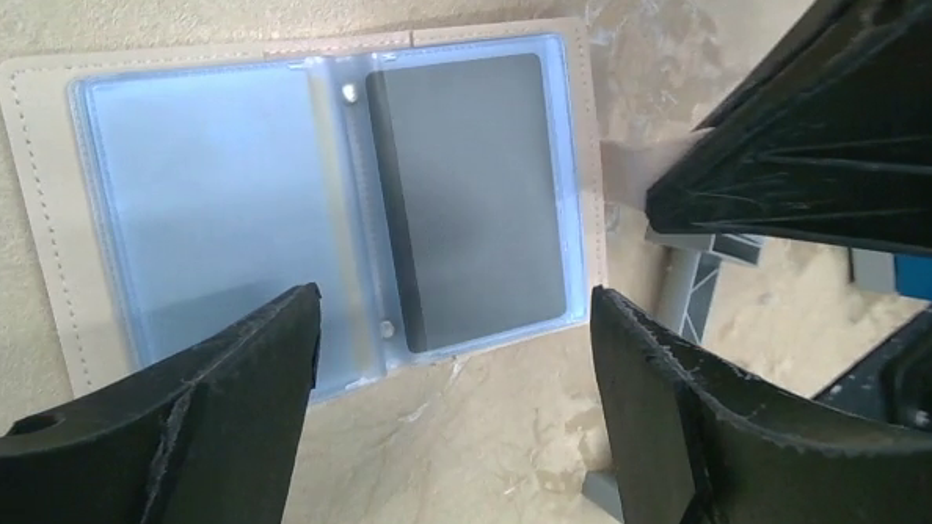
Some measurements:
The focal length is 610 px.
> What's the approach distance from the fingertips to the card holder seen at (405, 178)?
around 4.1cm
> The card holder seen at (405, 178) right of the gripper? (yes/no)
no
